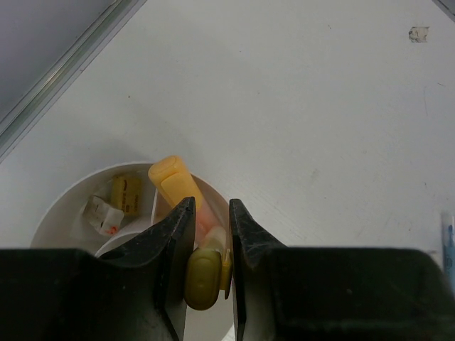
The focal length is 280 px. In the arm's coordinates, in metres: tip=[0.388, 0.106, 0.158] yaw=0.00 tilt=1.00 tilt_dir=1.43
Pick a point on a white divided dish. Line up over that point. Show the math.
White divided dish: at (62, 227)
Where the gripper would land: (198, 203)
Error right in the image ≈ -0.098 m
Error up in the image ≈ -0.019 m
Image right, in the arm's axes = (cos(yaw), sin(yaw)) = (cos(0.00), sin(0.00)) = (1.000, 0.000)
Image up, in the arm's axes = (-sin(yaw), cos(yaw)) = (0.000, 1.000)
Move = error right × image right + error up × image up = -0.098 × (1.000, 0.000) + (-0.019) × (0.000, 1.000) = (-0.098, -0.019) m
Goal = tip + move = (0.388, 0.106) + (-0.098, -0.019) = (0.290, 0.087) m
Length of the move = √((-0.098)² + (-0.019)²) = 0.100 m
Lined up already (within 0.02 m)? 0.100 ≥ 0.02, so no
